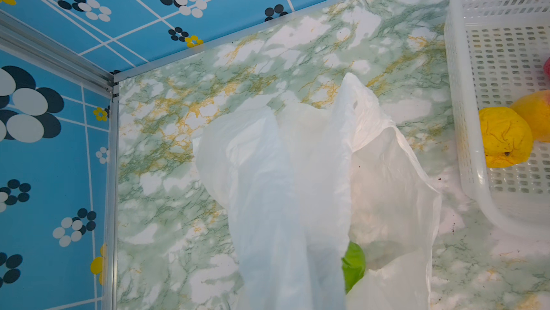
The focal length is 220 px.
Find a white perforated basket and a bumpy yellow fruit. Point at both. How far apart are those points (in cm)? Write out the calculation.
White perforated basket: pixel (520, 0), depth ≈ 33.9 cm
Bumpy yellow fruit: pixel (505, 129), depth ≈ 26.8 cm
Gap across the image ≈ 21.4 cm
Depth gap = 33.9 − 26.8 = 7.1 cm
Distance = √(gap across the image² + depth gap²) = √(21.4² + 7.1²) = 22.5 cm
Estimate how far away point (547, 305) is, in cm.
27.1
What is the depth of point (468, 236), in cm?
30.6
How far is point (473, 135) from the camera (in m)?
0.243
